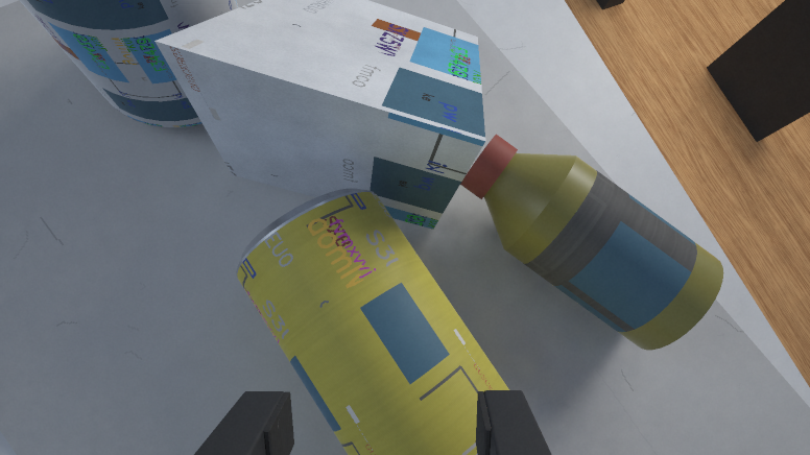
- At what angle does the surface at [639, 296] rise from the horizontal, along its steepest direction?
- Approx. 45 deg.
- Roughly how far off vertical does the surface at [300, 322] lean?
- Approx. 49 deg.
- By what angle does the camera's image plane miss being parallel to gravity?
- Approx. 71 deg.
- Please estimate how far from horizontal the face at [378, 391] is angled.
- Approx. 21 deg.
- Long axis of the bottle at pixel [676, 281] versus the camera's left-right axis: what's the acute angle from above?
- Approx. 36 deg.
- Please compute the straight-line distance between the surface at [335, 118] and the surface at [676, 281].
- Approx. 15.6 centimetres.
